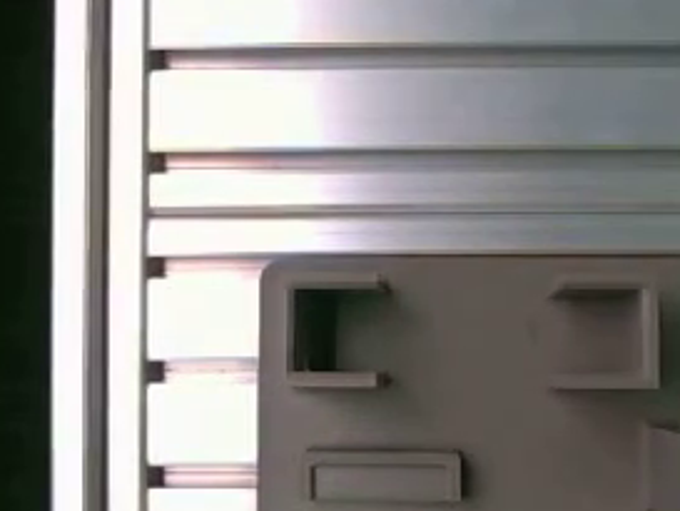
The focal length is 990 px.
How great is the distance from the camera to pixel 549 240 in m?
0.370

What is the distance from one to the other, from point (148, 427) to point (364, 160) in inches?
5.17

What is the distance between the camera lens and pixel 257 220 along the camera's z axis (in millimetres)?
385

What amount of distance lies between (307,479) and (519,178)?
138 mm

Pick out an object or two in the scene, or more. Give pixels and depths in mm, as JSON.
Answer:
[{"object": "desk", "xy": [646, 105], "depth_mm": 371}, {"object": "grey fixture plate", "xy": [467, 352], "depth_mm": 362}]

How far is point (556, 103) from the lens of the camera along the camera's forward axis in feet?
1.231

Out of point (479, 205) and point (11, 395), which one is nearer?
point (479, 205)

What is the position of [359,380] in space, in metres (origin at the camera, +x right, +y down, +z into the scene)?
(0.007, 0.042, 0.328)

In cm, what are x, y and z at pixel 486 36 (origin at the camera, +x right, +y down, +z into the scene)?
(5.7, -8.4, 38.2)

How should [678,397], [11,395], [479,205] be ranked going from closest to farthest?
1. [678,397]
2. [479,205]
3. [11,395]

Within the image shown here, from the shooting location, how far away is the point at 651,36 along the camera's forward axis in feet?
1.226

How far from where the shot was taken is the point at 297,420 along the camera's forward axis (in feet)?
1.203

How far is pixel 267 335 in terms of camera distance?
37.3 centimetres

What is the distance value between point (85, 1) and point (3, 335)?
37.39 inches

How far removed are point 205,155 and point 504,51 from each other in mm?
121

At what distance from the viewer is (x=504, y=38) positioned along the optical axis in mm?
381

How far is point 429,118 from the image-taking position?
0.381 meters

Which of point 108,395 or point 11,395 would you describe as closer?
point 108,395
